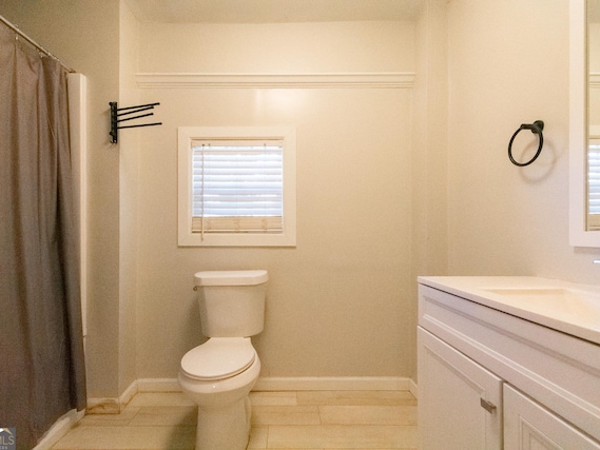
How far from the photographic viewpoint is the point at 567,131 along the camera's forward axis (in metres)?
1.11

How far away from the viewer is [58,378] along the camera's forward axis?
1.39 meters

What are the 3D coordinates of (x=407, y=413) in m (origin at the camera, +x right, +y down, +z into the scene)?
(0.62, 1.10, 1.68)

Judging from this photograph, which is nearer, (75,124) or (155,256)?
(75,124)

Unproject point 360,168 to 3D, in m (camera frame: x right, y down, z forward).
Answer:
(0.40, -0.38, 1.94)

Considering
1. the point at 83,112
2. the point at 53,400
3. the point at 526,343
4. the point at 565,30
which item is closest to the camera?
the point at 526,343

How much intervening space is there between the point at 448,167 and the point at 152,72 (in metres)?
2.02

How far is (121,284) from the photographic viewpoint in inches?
65.3

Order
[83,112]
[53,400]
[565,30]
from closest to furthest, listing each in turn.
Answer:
[565,30] → [53,400] → [83,112]

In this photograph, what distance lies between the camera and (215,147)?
6.23ft

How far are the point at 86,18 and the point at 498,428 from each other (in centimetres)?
265

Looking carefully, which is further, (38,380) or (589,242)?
(38,380)

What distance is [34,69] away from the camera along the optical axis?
1.29 m

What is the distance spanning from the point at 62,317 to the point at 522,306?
6.38 feet

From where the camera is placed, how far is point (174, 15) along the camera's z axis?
1824 millimetres

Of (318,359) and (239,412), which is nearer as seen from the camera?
(239,412)

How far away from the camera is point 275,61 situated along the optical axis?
191cm

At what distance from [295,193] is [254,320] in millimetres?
858

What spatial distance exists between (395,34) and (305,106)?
30.5 inches

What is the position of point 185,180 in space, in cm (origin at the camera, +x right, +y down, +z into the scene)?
(-78, -30, 187)

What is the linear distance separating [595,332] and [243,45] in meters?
2.17

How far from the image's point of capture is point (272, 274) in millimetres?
1913

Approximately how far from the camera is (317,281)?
1931 millimetres
